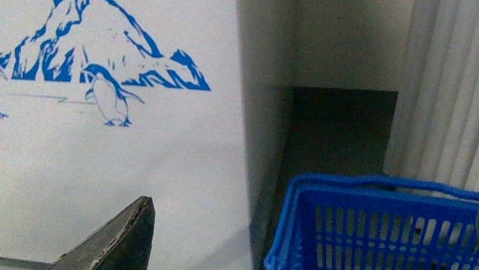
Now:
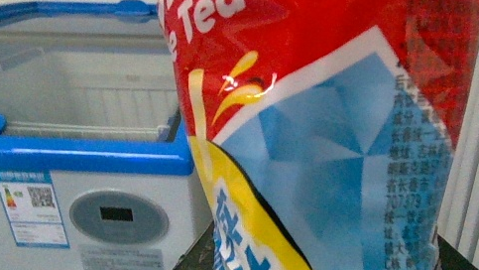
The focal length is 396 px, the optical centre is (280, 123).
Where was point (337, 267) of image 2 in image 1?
out of view
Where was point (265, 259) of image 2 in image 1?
out of view
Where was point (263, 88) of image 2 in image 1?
out of view
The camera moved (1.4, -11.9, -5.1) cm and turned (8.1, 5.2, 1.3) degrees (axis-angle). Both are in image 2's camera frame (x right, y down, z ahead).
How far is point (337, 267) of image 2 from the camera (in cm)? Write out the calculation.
In image 1: out of view, so can't triangulate
Depth ≈ 6.0 cm
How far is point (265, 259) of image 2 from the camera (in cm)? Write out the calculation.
In image 1: out of view, so can't triangulate
Depth ≈ 6.1 cm
